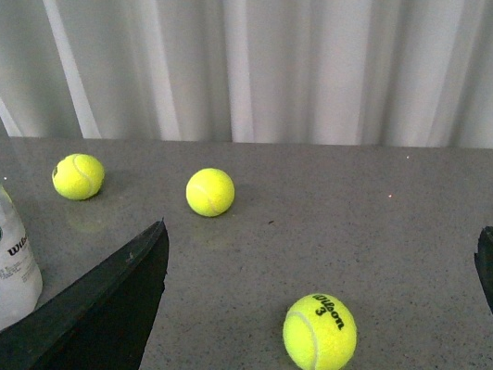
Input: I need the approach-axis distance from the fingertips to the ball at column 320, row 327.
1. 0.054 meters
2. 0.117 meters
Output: 2. 0.117 meters
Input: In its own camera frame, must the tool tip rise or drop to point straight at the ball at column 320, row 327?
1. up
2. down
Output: 2. down
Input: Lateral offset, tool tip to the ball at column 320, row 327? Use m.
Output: 0.020 meters right
